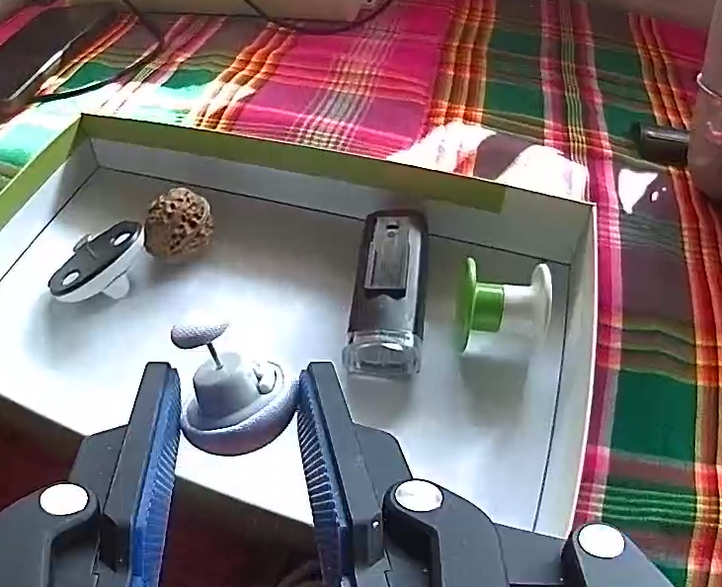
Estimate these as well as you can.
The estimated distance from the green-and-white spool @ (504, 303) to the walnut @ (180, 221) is 12.8 centimeters.
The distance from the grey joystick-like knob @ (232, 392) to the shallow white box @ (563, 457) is 11.6 centimeters.
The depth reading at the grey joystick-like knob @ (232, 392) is 11.3 centimeters.
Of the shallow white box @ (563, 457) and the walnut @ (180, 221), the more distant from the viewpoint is the walnut.
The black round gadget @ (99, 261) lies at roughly 22.2 centimeters from the camera.
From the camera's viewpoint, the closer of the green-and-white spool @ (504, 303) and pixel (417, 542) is pixel (417, 542).
